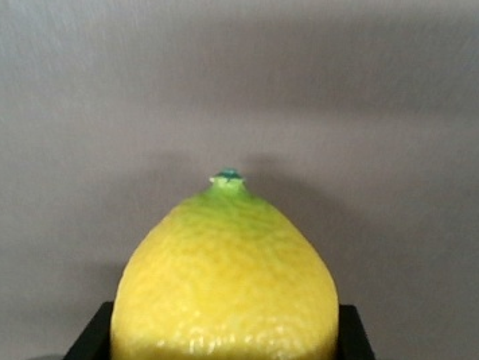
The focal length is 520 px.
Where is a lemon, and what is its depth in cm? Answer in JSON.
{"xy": [225, 318], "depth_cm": 11.9}
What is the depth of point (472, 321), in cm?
18.2
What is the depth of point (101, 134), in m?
0.17
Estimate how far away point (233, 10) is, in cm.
15.8
